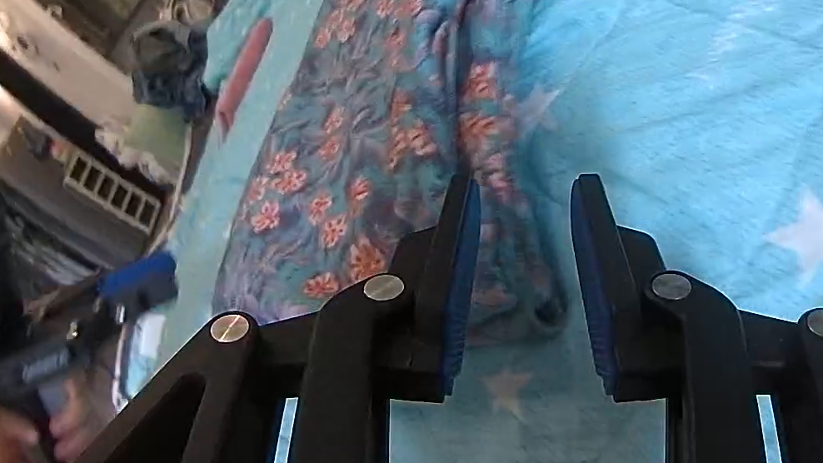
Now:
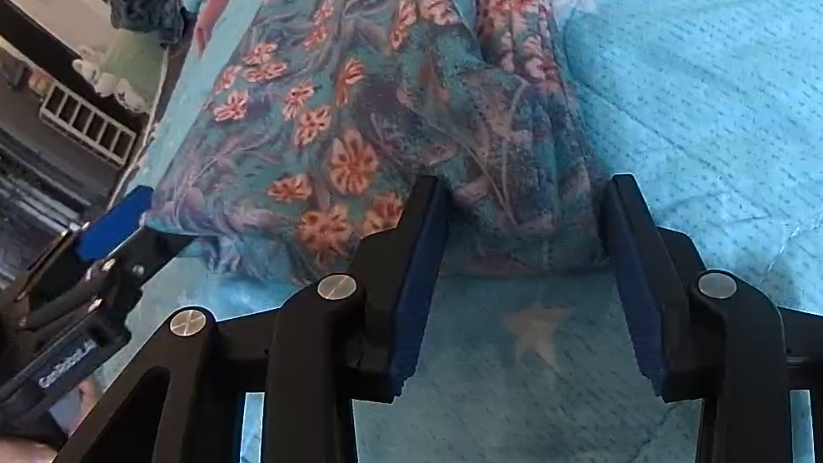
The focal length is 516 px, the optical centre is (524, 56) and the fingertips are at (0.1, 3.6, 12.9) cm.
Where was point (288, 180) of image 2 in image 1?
[319, 278]
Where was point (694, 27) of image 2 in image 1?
[628, 144]
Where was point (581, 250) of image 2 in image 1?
[533, 330]
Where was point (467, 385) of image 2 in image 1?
[456, 432]
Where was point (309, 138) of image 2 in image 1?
[332, 243]
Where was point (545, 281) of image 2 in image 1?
[511, 352]
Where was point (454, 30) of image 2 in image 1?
[429, 159]
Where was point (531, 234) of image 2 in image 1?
[498, 310]
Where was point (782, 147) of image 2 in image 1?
[693, 246]
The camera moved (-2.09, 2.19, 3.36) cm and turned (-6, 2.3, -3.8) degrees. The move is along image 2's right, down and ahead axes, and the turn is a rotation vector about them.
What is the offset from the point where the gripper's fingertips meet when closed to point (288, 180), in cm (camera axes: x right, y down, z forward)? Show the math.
Match in image 1: (319, 278)
Lens distortion: too large to triangulate
Depth by eye ≈ 14.5 cm
Right of the camera ≈ -7.3 cm
Down from the camera ≈ 3.9 cm
Offset = (right, down, depth) - fingertips = (-7.3, 3.9, 14.5) - (0.1, 3.6, 12.9) = (-7.4, 0.3, 1.6) cm
If I closed now, would that point be between the fingertips? no
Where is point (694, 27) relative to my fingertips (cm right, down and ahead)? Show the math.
Match in image 1: (628, 144)
Lens distortion: small
Corrected for the turn = (628, 144) rotated by (6, -2.3, 3.8) degrees = (601, 95)
Shift in x = 601 - 694 = -93 px
Pixels from centre = 601 - 524 = 77 px
Depth = (focal length × move right - pixels from centre × move ahead) / shift = (516 × (-2.09) - 77 × 3.36) / (-93) = (-1078.44 - 258.72) / (-93) = -1337.16 / (-93) = 14.4 cm
Right of the camera ≈ 4.9 cm
Down from the camera ≈ -0.8 cm
Offset = (right, down, depth) - fingertips = (4.9, -0.8, 14.4) - (0.1, 3.6, 12.9) = (4.8, -4.4, 1.5) cm
If I closed now, would that point be between the fingertips? no
